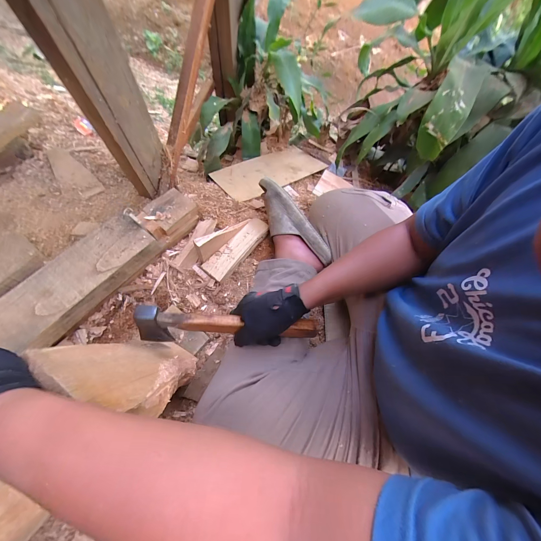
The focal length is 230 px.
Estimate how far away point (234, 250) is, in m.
0.617
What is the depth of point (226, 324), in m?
0.397
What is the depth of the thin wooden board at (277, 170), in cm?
88.6
